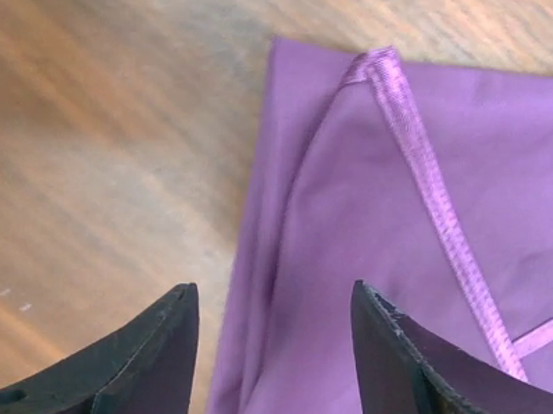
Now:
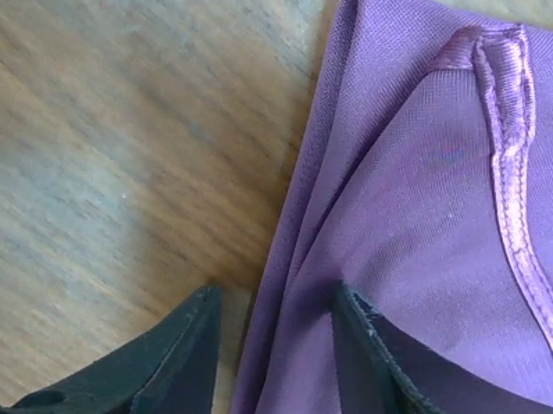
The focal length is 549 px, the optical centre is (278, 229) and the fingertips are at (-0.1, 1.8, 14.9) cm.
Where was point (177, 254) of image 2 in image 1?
[174, 226]
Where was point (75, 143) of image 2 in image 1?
[107, 145]
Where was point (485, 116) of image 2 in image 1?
[381, 111]
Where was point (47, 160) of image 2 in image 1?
[89, 156]
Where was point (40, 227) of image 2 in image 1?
[82, 205]
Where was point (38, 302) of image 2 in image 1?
[80, 258]
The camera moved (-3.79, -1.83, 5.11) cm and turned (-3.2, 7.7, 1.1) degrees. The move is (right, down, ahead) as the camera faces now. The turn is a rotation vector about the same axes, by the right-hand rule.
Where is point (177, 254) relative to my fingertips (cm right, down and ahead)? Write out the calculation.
Match in image 1: (174, 226)
Lens distortion: small
With the camera's turn undone = (174, 226) rotated by (3.2, -7.7, -1.1) degrees = (94, 197)
Shift in x = 94 − 177 = -83 px
Pixels from centre = 94 − 278 = -184 px
Depth = (focal length × move right − pixels from centre × move ahead) / shift = (549 × (-3.79) − (-184) × 5.11) / (-83) = (-2080.71 − (-940.24)) / (-83) = -1140.47 / (-83) = 13.7 cm
Right of the camera = (x − centre x) × depth / focal length = (177 − 278) × 13.7 / 549 = -2.5 cm
Down from the camera = (y − centre y) × depth / focal length = (254 − 229) × 13.7 / 549 = 0.6 cm
From the fingertips = (right, down, depth) − fingertips = (-2.5, 0.6, 13.7) − (-0.1, 1.8, 14.9) = (-2.4, -1.2, -1.2) cm
Between the fingers? maybe
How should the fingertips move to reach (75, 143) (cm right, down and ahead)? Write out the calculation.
Match in image 1: (107, 145)
Lens distortion: small
With the camera's turn undone = (107, 145) rotated by (3.2, -7.7, -1.1) degrees = (18, 112)
Shift in x = 18 − 75 = -57 px
Pixels from centre = 18 − 278 = -260 px
Depth = (focal length × move right − pixels from centre × move ahead) / shift = (549 × (-3.79) − (-260) × 5.11) / (-57) = (-2080.71 − (-1328.6)) / (-57) = -752.11 / (-57) = 13.2 cm
Right of the camera = (x − centre x) × depth / focal length = (75 − 278) × 13.2 / 549 = -4.9 cm
Down from the camera = (y − centre y) × depth / focal length = (143 − 229) × 13.2 / 549 = -2.1 cm
From the fingertips = (right, down, depth) − fingertips = (-4.9, -2.1, 13.2) − (-0.1, 1.8, 14.9) = (-4.8, -3.9, -1.7) cm
Between the fingers? no
